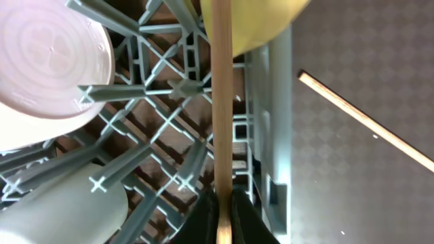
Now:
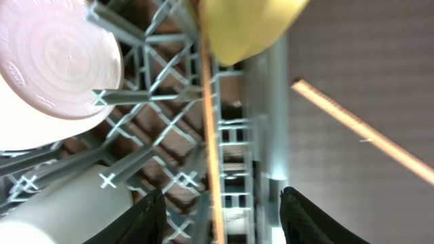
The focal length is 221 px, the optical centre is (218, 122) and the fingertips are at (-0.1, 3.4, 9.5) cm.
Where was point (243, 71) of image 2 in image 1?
[244, 64]
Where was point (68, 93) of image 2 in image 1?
[51, 89]
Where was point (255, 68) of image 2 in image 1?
[256, 61]
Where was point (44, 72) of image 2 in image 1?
[21, 66]
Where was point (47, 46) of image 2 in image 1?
[23, 37]
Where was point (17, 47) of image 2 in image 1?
out of view
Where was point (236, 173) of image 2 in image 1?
[237, 172]
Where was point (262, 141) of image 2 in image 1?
[265, 141]
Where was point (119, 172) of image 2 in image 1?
[110, 175]
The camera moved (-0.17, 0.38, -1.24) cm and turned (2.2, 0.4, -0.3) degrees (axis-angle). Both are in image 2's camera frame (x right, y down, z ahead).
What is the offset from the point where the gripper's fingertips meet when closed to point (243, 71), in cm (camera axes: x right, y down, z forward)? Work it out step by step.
In image 1: (244, 64)
Lens distortion: small
With the camera's turn undone = (244, 64) rotated by (-2.2, -0.4, 0.3) degrees = (242, 73)
Disparity in y = 73 - 71 = 2 px, too small to triangulate
Estimated depth ≈ 20.8 cm
Right of the camera = (x - centre x) * depth / focal length = (243 - 218) * 20.8 / 221 = 2.4 cm
Down from the camera = (y - centre y) * depth / focal length = (71 - 122) * 20.8 / 221 = -4.8 cm
From the fingertips = (right, down, depth) - fingertips = (2.4, -4.8, 20.8) - (-0.1, 3.4, 9.5) = (2.5, -8.2, 11.3) cm
Between the fingers? no
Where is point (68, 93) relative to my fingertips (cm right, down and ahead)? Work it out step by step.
In image 1: (51, 89)
Lens distortion: small
With the camera's turn undone = (51, 89) rotated by (-2.2, -0.4, 0.3) degrees = (50, 97)
Disparity in x = 50 - 68 = -18 px
Pixels from centre = 50 - 218 = -168 px
Depth = (focal length * move right - pixels from centre * move ahead) / disparity = (221 * (-0.17) - (-168) * (-1.24)) / (-18) = (-37.57 - 208.32) / (-18) = -245.89 / (-18) = 13.7 cm
Right of the camera ≈ -9.5 cm
Down from the camera ≈ -1.8 cm
From the fingertips = (right, down, depth) - fingertips = (-9.5, -1.8, 13.7) - (-0.1, 3.4, 9.5) = (-9.4, -5.2, 4.2) cm
Between the fingers? no
